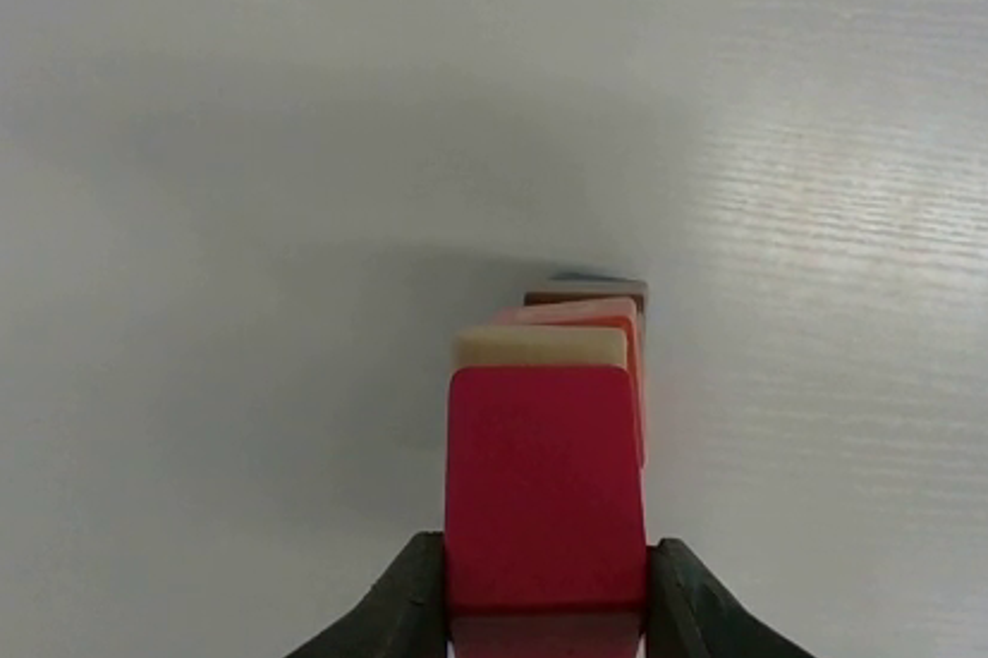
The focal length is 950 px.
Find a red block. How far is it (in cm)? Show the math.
Location: (541, 484)
Edges: (446, 527), (642, 527)
Apparent size = 642 - 446 = 196 px
Physical size ~ 2.9 cm
Distance from the camera = focal length * physical size / apparent size = 950 * 2.9 / 196 = 14.1 cm
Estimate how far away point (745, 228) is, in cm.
29.6
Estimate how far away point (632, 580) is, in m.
0.137
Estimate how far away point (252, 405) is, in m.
0.324
